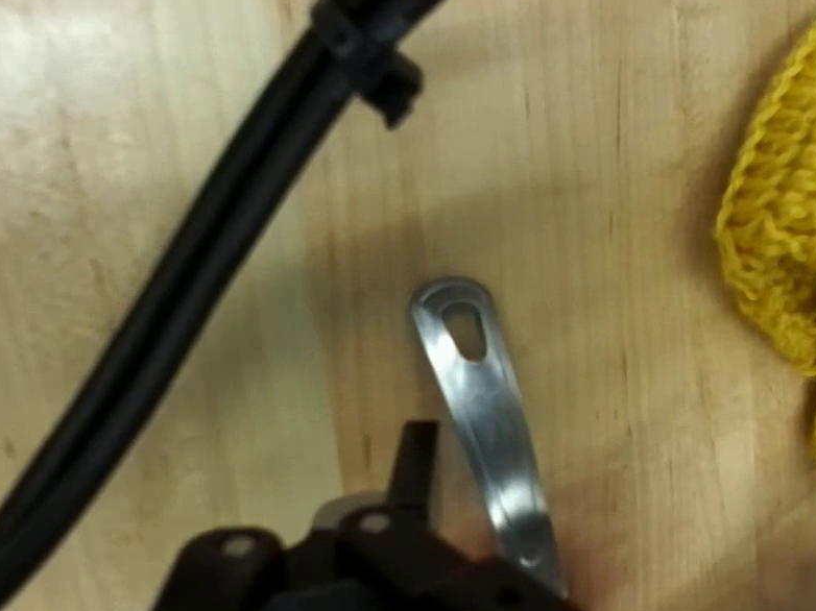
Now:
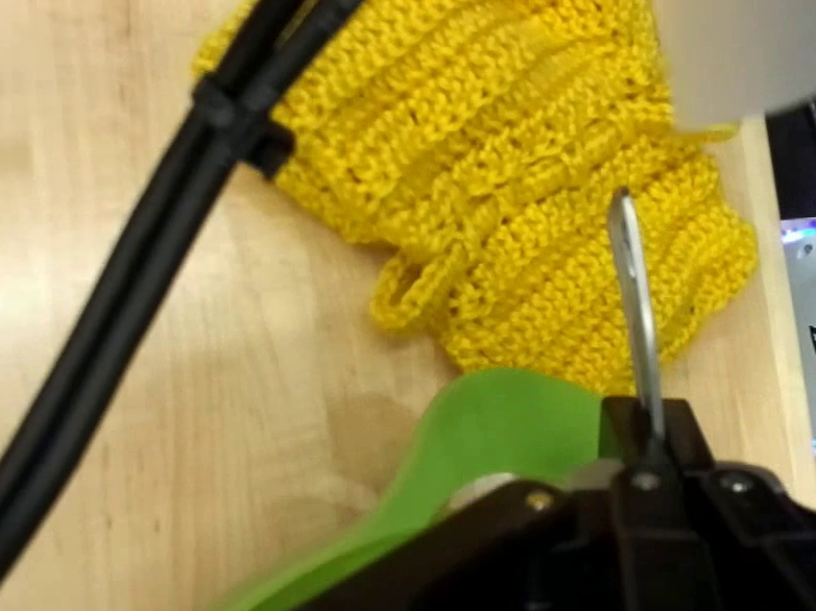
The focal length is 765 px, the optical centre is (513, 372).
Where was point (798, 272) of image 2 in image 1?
out of view
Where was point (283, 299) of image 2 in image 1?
[733, 439]
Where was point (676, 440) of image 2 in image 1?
on the gripper
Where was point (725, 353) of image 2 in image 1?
out of view
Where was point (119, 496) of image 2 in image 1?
out of view
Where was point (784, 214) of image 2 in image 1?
out of view
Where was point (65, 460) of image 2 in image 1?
on the gripper
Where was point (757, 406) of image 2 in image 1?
out of view
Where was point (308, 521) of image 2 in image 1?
out of view
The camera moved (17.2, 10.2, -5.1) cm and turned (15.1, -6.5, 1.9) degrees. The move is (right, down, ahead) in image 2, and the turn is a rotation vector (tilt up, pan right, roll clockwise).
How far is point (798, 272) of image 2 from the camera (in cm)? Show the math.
Same point in image 1: out of view, so can't triangulate
Depth ≈ 49.2 cm
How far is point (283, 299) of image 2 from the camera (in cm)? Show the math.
Same point in image 1: (733, 439)
Lens distortion: small
Corrected for the turn = (733, 439) rotated by (-15.1, 6.5, -1.9) degrees = (854, 650)
Shift in x = 854 − 283 = 571 px
Pixels from centre = 854 − 513 = 341 px
Depth = (focal length × move right − pixels from centre × move ahead) ÷ shift = (765 × 17.2 − 341 × (-5.1)) ÷ 571 = (13158 − (-1739.1)) ÷ 571 = 14897.1 ÷ 571 = 26.1 cm
